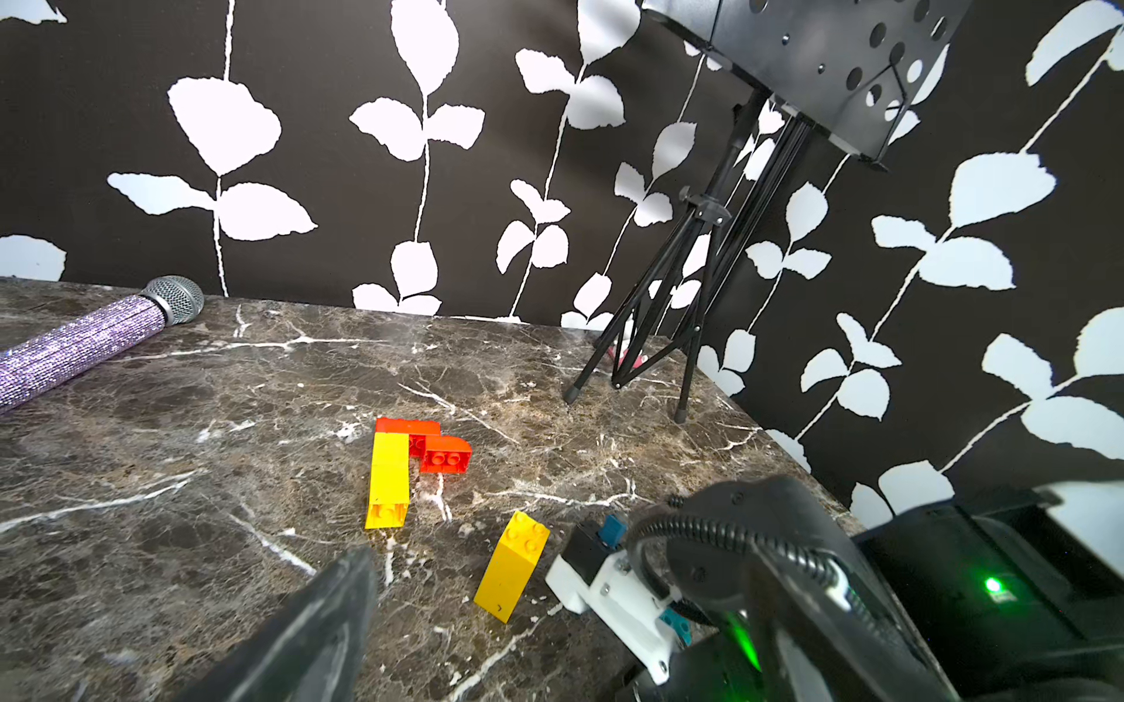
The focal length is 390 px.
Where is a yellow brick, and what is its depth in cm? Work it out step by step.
Pixel: (517, 554)
Opposite edges: (488, 611), (534, 520)
Size in the image = sqrt((534 - 488)**2 + (611 - 520)**2) = 102 px
Physical size ~ 8.2 cm
Distance = focal length * physical size / size in the image = 390 * 8.2 / 102 = 31.4 cm
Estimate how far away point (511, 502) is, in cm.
41.6
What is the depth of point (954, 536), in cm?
17.9
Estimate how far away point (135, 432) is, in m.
0.336
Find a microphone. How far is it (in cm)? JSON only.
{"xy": [158, 305], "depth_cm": 40.9}
